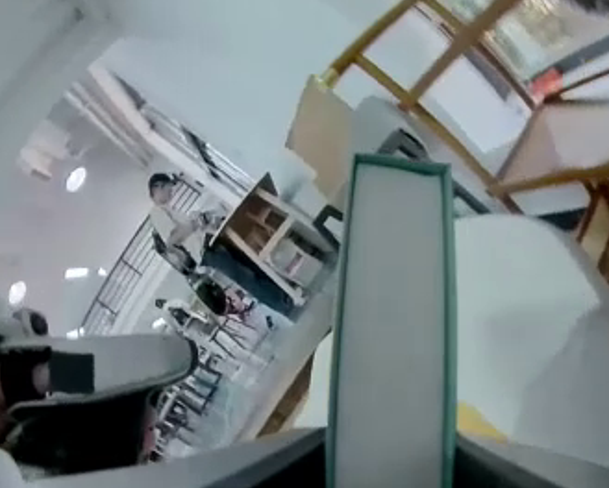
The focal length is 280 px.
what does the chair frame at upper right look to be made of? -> wood, by the look of it
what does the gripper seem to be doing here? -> It seems to be handling a thick book with a green cover.
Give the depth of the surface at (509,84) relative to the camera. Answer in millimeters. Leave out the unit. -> 460
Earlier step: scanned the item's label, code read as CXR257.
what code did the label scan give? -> The label scan gave CXR257.
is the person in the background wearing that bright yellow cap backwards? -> the cap is dark, not yellow
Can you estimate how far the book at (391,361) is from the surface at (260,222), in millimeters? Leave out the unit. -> 2777
